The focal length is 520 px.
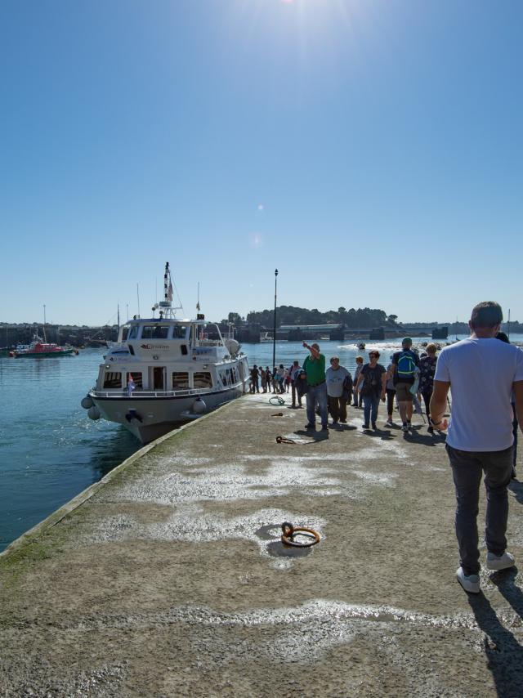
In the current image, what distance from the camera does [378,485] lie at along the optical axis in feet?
23.0

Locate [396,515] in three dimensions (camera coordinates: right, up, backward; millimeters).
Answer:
(1517, -1866, -5797)

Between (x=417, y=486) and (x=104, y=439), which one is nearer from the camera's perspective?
(x=417, y=486)

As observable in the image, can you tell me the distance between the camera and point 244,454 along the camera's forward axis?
9219mm

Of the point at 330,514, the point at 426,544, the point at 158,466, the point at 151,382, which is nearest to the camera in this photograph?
the point at 426,544

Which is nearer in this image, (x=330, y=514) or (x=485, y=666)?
(x=485, y=666)

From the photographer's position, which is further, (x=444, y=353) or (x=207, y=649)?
(x=444, y=353)

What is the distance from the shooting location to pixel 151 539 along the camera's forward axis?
16.7 feet

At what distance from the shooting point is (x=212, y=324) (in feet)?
85.8

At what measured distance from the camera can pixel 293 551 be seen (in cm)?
480

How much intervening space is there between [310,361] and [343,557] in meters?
7.37

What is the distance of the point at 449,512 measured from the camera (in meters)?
5.86

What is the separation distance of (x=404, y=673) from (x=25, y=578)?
9.91ft

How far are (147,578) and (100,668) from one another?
1.18m

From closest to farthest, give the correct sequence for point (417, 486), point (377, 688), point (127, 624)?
1. point (377, 688)
2. point (127, 624)
3. point (417, 486)

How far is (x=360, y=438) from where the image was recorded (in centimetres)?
1080

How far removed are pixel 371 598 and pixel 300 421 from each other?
965cm

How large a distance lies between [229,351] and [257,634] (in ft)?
87.2

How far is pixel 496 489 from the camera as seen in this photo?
4.05 metres

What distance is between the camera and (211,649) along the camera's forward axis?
3219 millimetres

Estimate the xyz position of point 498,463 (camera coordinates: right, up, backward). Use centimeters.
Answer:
(177, -85, -387)

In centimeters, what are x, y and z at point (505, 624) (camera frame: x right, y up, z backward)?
(164, -185, -347)

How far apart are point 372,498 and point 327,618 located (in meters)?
3.00
